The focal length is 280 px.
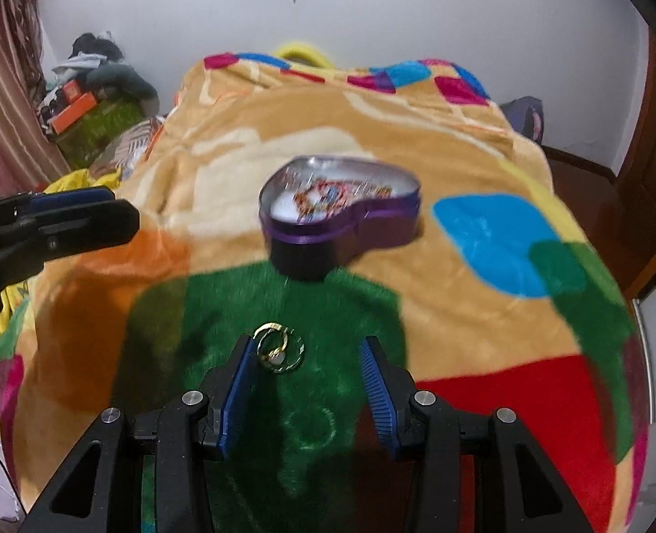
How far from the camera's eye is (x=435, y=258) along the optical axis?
16.0 cm

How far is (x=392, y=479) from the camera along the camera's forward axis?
8.7 centimetres

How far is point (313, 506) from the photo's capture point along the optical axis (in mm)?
81

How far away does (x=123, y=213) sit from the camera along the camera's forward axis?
3.44 inches

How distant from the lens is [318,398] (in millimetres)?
114

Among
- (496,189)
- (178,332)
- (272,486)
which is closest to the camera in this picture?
(272,486)

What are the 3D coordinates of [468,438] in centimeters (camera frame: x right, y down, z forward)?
(4.2, 4.9, 6.3)

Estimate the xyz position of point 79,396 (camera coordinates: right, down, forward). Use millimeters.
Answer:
(-130, 69, 94)

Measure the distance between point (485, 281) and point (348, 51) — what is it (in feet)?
4.494

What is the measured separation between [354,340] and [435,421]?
66 millimetres

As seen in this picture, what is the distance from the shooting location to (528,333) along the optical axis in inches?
4.58

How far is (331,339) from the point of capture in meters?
0.132

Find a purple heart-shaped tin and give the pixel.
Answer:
(340,205)

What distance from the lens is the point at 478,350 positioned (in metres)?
0.114

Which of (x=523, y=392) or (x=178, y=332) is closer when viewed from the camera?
(x=523, y=392)

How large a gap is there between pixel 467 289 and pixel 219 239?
162mm

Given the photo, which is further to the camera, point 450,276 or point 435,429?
point 450,276

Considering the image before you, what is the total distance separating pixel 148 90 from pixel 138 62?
0.220 metres
